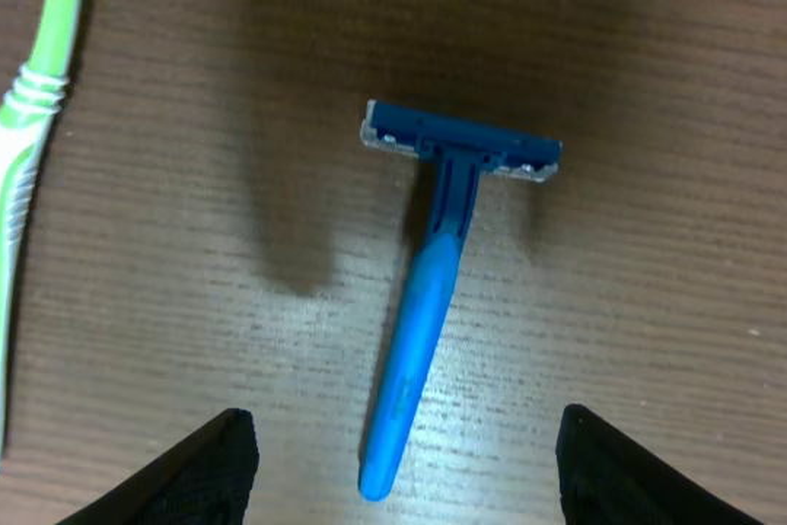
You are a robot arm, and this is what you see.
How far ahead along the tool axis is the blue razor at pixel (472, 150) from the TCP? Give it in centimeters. roughly 2.8 cm
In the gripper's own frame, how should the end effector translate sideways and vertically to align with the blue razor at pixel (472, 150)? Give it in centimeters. right by 1.7 cm, then up by 5.0 cm
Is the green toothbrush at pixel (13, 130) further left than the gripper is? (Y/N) Y
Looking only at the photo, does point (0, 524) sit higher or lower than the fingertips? lower
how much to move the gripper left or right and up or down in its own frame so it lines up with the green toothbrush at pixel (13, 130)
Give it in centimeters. left by 8.1 cm, then up by 5.4 cm
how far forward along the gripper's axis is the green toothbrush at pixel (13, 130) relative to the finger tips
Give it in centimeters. roughly 3.2 cm
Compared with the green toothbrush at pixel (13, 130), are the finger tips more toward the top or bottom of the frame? bottom
